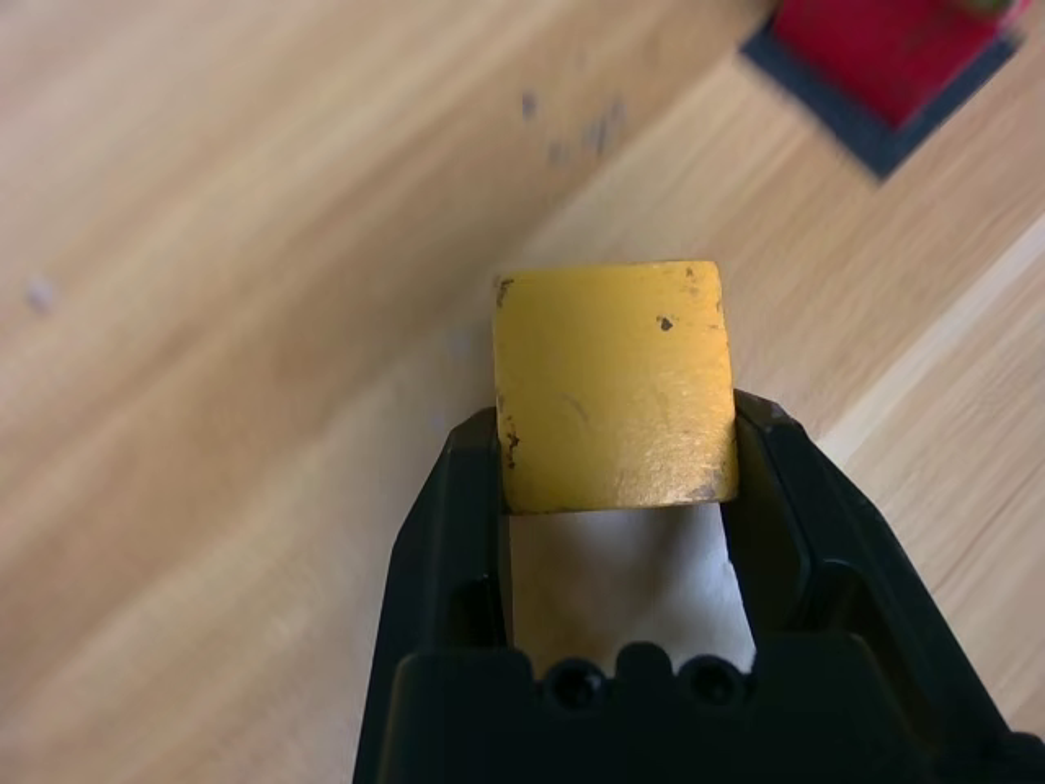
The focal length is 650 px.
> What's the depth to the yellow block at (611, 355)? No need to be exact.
about 0.11 meters
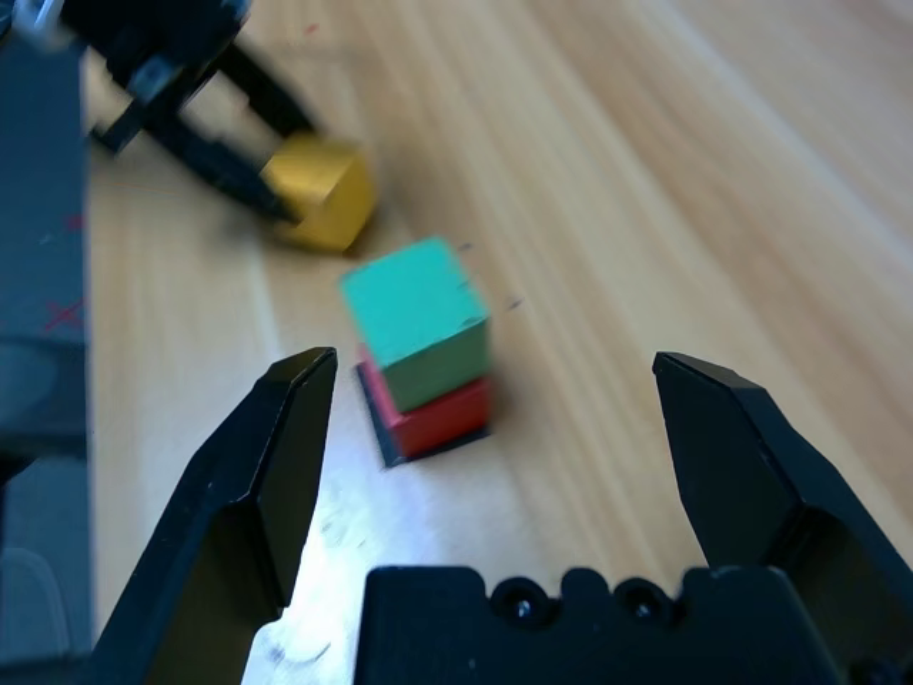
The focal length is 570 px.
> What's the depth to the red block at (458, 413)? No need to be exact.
about 0.23 meters
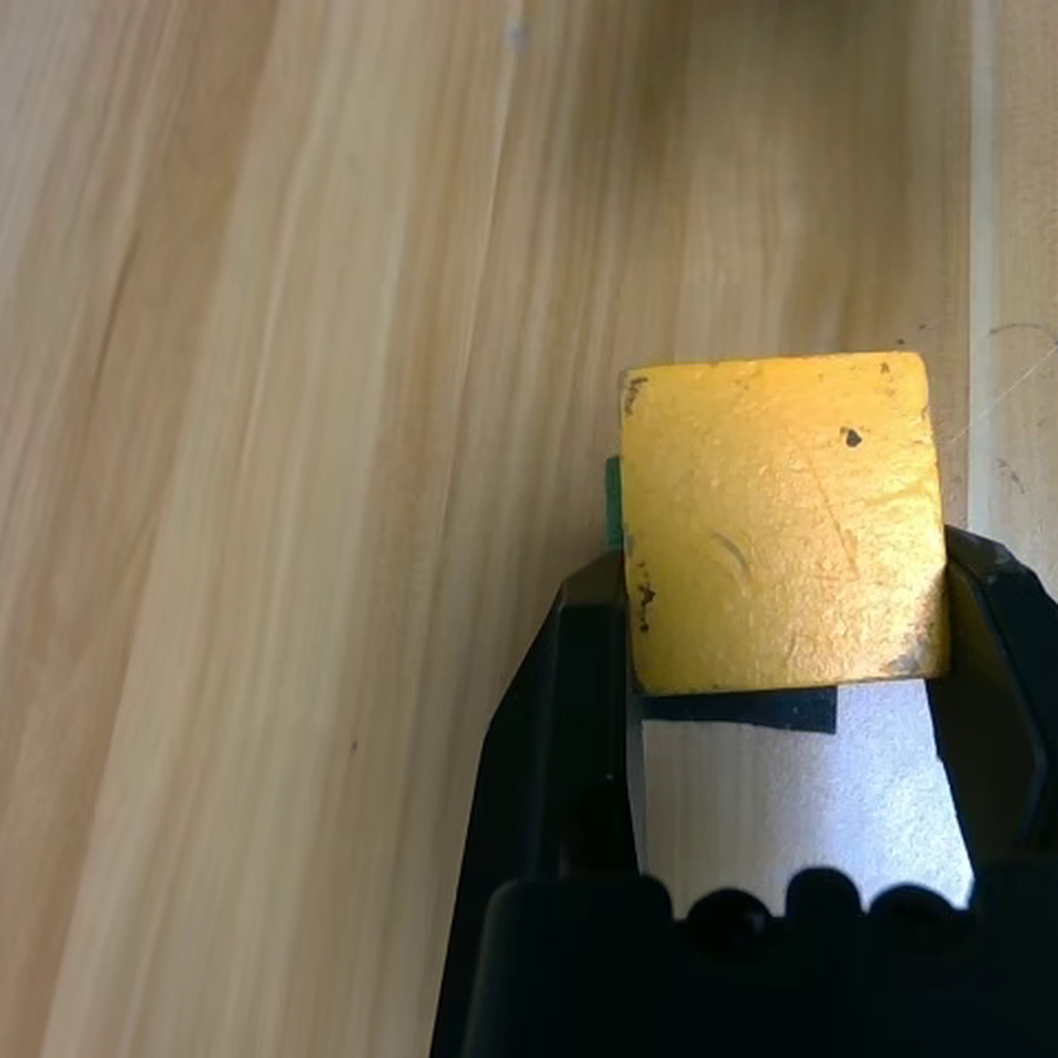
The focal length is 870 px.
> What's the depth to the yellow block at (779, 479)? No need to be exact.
about 0.11 meters
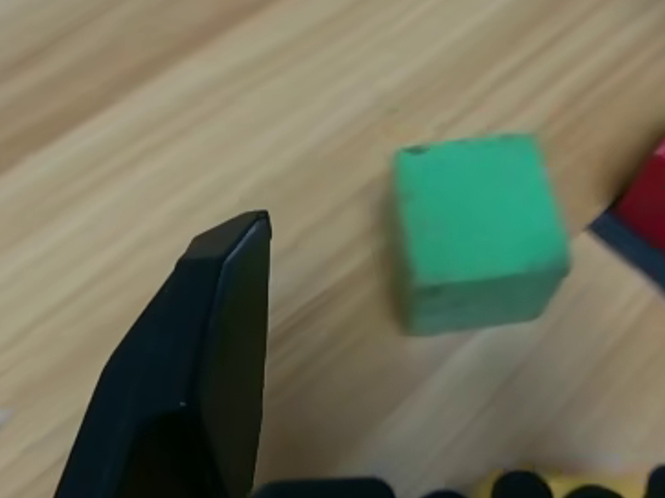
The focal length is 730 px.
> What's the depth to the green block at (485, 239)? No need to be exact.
about 0.18 meters
